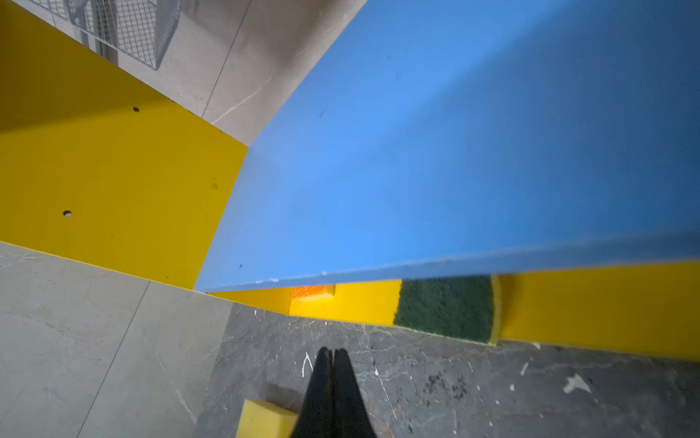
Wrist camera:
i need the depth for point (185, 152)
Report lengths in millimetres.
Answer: about 313 millimetres
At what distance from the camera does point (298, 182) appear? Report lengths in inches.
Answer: about 6.1 inches
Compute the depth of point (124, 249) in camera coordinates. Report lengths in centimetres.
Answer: about 25.5 centimetres
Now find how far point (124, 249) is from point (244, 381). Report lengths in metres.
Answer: about 0.281 metres
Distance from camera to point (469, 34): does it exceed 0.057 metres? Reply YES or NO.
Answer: YES
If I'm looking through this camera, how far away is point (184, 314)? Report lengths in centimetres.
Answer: about 60.2 centimetres
